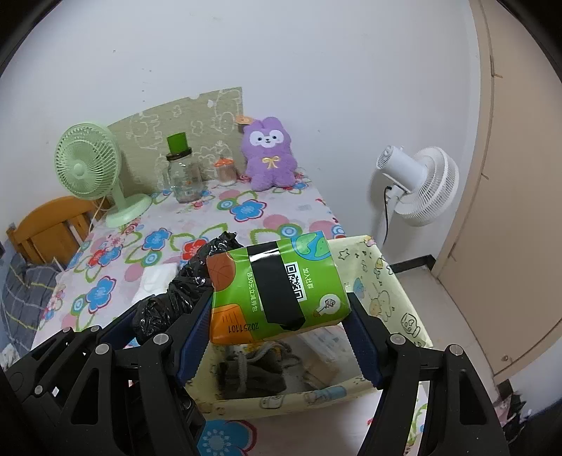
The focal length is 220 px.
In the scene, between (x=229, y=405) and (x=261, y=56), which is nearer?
(x=229, y=405)

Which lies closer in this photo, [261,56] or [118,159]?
[118,159]

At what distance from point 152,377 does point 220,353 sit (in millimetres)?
157

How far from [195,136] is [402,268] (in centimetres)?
127.9

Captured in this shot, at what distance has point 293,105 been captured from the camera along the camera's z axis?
0.557 meters

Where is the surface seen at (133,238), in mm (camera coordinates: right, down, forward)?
(-355, -5, 441)

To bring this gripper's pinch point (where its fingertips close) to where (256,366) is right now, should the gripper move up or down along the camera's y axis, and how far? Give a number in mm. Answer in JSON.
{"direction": "down", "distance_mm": 77}

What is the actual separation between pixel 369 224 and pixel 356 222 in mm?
72

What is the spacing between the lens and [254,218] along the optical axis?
1.488 feet

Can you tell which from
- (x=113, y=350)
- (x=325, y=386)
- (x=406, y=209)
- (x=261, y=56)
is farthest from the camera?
(x=406, y=209)

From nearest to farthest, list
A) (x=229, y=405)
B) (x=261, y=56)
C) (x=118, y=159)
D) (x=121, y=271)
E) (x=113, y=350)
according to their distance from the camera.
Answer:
(x=113, y=350)
(x=229, y=405)
(x=121, y=271)
(x=118, y=159)
(x=261, y=56)

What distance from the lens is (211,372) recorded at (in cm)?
15.8

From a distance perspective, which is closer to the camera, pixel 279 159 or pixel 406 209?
pixel 279 159

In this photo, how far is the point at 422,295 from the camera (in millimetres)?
1046

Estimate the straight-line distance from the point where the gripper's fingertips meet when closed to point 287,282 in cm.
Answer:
2.5

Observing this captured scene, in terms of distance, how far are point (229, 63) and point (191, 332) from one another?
0.660 metres

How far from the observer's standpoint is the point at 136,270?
1.161 feet

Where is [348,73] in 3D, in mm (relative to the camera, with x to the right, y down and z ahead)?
(217, -521, 501)

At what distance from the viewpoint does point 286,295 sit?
0.345 feet

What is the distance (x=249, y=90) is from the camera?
1.674 ft

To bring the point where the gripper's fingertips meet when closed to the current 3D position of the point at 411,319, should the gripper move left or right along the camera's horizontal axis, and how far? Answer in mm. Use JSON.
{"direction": "right", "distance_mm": 110}

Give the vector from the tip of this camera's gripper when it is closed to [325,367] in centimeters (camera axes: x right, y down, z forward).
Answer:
(4.6, 9.5, 6.3)

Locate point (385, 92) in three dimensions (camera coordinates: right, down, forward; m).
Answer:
(0.359, -0.502, 0.542)

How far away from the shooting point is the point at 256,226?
43.2 cm

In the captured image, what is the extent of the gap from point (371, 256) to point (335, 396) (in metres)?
0.151

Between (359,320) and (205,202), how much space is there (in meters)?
0.519

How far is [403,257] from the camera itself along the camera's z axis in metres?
1.119
